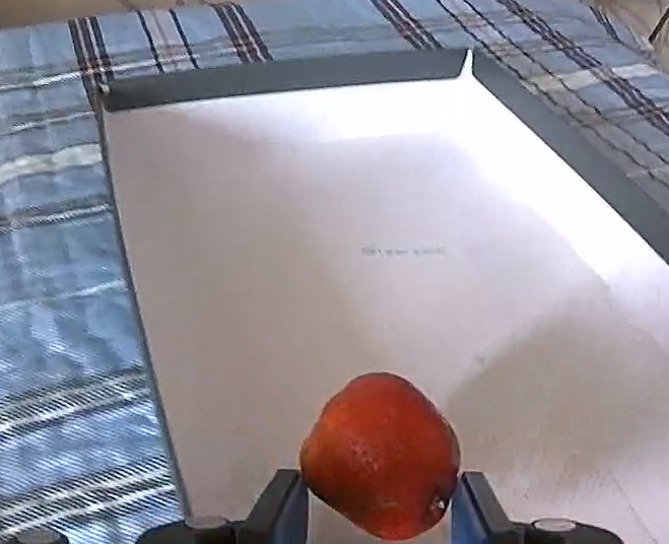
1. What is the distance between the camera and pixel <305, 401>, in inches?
It's 8.6 in away.
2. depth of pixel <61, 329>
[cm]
About 24.1 cm from the camera.
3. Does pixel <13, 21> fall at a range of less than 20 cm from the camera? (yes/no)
no
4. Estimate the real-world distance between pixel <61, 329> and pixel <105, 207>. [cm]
~6.8 cm
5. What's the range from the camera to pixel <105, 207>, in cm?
About 29.2 cm from the camera.
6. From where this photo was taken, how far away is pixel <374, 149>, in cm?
Maybe 32.8 cm.
